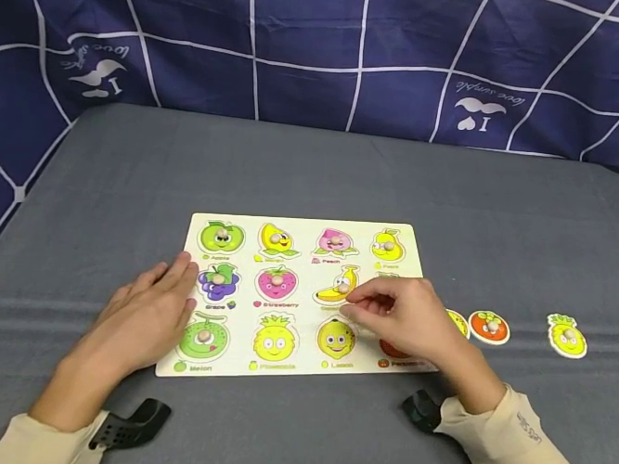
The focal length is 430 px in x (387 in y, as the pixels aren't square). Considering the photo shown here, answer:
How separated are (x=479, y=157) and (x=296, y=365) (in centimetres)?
51.2

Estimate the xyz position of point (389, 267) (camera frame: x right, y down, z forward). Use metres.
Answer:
(0.104, 0.051, 0.549)

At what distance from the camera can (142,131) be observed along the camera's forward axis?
668 millimetres

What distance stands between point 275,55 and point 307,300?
1.194ft

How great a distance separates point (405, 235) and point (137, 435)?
384 millimetres

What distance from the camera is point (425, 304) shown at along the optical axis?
39.5 cm

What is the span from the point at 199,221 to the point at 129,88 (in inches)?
11.24

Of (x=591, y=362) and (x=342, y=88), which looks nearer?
(x=591, y=362)

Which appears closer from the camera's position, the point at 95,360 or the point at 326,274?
the point at 95,360

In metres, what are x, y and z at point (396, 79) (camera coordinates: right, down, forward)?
(0.135, -0.267, 0.645)

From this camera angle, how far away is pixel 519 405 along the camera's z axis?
1.217 ft

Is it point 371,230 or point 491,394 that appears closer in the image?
point 491,394

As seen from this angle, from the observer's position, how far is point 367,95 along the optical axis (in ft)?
2.146

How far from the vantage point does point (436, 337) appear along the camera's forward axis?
38.6 centimetres

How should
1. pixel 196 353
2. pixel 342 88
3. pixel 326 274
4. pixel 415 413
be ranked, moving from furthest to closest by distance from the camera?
pixel 342 88 → pixel 326 274 → pixel 196 353 → pixel 415 413

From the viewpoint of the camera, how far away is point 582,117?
651 mm

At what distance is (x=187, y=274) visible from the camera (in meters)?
0.503

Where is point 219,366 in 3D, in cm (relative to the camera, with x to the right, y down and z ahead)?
(-8.9, 15.1, 45.9)

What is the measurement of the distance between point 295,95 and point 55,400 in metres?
0.501

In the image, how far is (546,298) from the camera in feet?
1.811

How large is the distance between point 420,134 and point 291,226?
1.052ft

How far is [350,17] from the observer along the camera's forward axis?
55.2 centimetres

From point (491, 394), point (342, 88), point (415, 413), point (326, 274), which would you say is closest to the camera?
point (491, 394)
